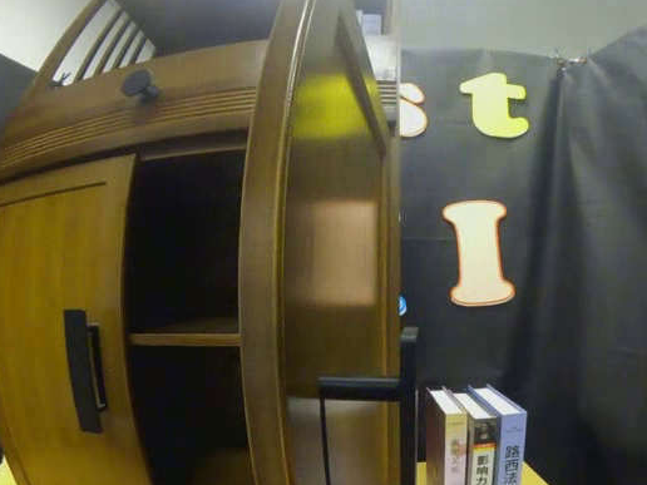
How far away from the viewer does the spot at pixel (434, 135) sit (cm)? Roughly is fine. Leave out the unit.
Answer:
115
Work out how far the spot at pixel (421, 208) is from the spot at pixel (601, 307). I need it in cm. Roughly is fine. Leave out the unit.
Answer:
57
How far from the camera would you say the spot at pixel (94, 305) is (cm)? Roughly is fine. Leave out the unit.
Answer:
39
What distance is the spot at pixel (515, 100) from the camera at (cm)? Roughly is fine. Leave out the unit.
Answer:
112
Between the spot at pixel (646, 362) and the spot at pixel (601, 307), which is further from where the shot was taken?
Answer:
spot at pixel (601, 307)
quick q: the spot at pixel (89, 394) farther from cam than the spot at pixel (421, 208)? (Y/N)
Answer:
N
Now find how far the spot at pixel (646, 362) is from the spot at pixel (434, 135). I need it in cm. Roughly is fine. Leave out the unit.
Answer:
90
